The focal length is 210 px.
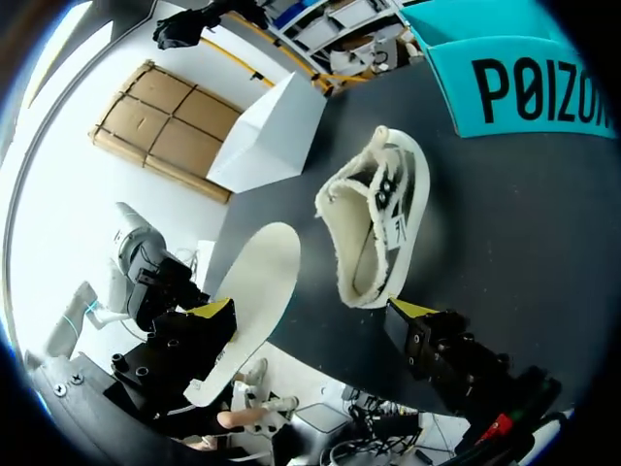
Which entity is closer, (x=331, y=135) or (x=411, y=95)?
(x=411, y=95)

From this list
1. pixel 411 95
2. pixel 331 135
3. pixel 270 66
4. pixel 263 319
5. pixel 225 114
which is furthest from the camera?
pixel 270 66

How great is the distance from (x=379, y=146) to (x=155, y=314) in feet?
1.194

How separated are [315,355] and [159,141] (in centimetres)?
156.6

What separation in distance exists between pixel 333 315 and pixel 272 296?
0.142 meters

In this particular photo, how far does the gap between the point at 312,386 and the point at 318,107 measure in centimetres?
138.6

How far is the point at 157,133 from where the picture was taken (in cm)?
104.2

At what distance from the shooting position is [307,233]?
39.0 cm

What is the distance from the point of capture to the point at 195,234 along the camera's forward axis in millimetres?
1389

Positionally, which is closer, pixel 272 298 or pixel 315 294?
pixel 272 298

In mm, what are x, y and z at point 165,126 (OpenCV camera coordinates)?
(-1057, -750, 1074)

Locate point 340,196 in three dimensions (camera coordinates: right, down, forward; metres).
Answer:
(0.036, -0.040, 0.246)

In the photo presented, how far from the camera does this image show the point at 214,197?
1377mm

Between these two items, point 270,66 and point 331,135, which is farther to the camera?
point 270,66

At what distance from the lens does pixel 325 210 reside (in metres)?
0.240

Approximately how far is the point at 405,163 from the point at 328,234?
6.96 inches

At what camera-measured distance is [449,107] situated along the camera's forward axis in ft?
0.635

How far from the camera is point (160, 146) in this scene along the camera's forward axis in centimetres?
107.0

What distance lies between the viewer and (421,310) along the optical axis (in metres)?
0.085

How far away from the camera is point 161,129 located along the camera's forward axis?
41.59 inches

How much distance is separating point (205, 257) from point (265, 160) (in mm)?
981

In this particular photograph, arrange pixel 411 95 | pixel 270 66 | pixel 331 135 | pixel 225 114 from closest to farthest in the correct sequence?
1. pixel 411 95
2. pixel 331 135
3. pixel 225 114
4. pixel 270 66

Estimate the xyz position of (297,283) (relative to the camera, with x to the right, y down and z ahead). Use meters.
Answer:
(-0.024, 0.098, 0.361)
